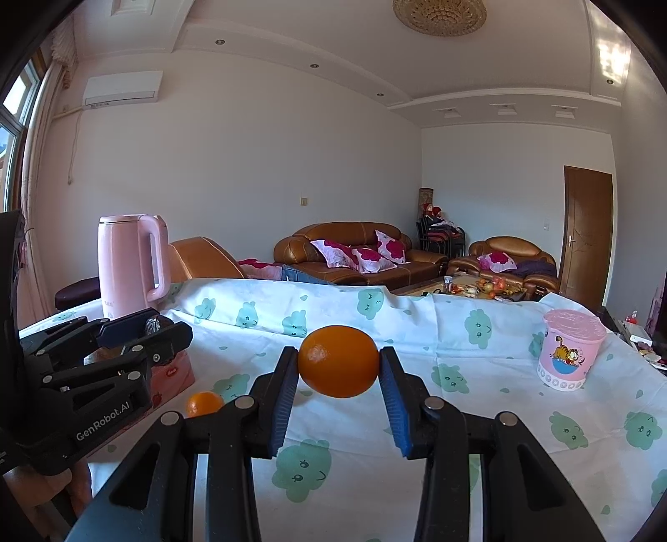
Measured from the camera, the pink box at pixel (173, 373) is 22.8cm away.
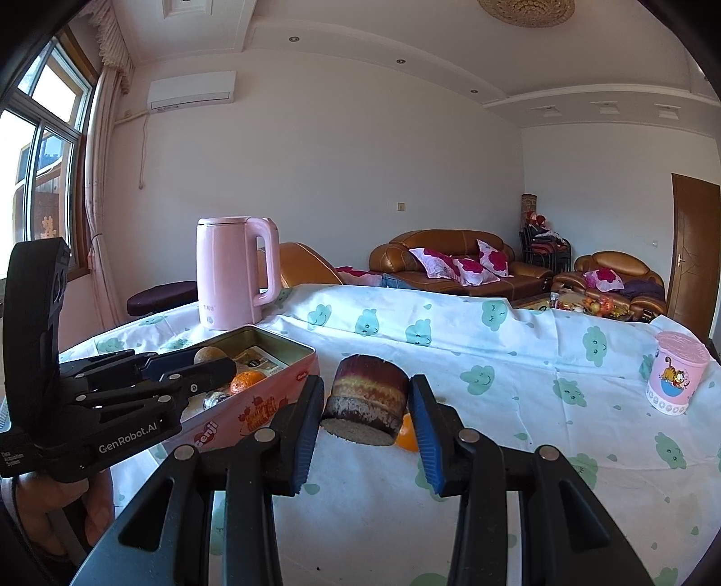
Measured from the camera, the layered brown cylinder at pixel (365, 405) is 9.9cm away.
